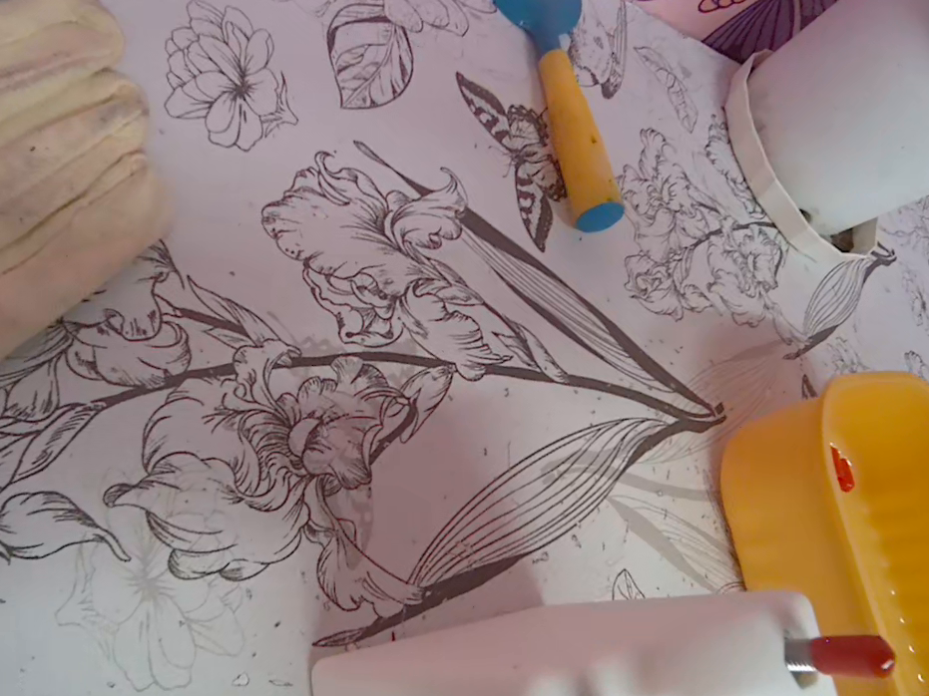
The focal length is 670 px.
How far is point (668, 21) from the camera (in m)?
0.53
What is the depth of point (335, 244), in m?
0.28
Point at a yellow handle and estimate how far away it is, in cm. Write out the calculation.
Position in the image: (574, 130)
Endpoints: (553, 50), (602, 228)
Span in the image = sqrt((602 - 553)**2 + (228 - 50)**2) = 185 px
True span ~ 10.5 cm
Distance from the camera = focal length * true span / span in the image = 670 * 10.5 / 185 = 38.0 cm
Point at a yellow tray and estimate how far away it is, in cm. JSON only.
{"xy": [893, 548], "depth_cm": 40.8}
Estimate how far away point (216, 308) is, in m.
0.24
